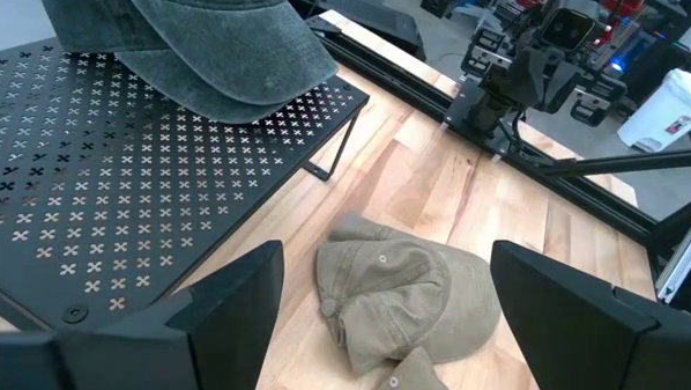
In this photo, does the surface at (606, 359) lie less than 20 cm from the point the shot was taken from?
=> yes
Out of the surface at (17, 226) and the mid-table tan hat, which is closer in?
=> Should be the surface at (17, 226).
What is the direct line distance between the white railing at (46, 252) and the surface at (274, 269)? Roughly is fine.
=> I can't spot any white railing.
